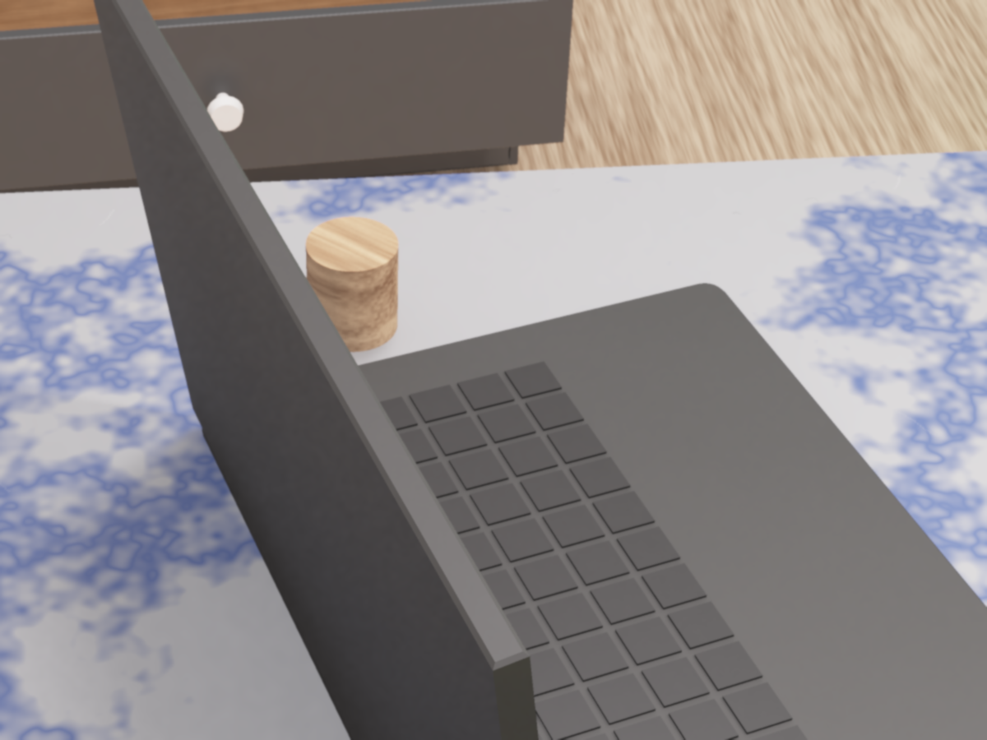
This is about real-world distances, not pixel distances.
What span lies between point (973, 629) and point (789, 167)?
28.6 cm

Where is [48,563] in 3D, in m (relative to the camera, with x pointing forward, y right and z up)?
(0.711, -0.150, -0.065)

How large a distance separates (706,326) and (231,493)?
0.641ft

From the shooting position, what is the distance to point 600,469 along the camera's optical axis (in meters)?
0.739

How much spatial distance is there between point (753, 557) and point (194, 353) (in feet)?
0.656

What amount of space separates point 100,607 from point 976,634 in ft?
0.944

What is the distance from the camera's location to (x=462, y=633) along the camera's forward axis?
430mm

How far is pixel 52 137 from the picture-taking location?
1630 millimetres

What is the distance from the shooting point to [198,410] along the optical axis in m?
0.747

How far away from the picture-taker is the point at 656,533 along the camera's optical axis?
71.5 centimetres

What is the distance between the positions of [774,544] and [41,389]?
276 millimetres

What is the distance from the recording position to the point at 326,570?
58.1cm

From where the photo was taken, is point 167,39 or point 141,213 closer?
point 141,213

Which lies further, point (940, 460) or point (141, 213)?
point (141, 213)

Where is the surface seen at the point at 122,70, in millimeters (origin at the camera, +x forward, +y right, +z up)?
(636, -112, 91)

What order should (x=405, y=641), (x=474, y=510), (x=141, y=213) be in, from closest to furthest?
(x=405, y=641)
(x=474, y=510)
(x=141, y=213)

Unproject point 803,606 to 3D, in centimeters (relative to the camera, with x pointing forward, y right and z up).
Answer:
(69.2, 10.2, -7.8)

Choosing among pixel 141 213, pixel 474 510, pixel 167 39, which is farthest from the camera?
pixel 167 39

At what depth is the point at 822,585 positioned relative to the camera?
2.298 ft

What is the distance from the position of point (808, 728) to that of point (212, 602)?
200 millimetres

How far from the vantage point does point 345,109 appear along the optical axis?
5.476 feet

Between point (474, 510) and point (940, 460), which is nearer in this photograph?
point (474, 510)

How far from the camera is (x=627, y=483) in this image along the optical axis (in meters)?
0.734
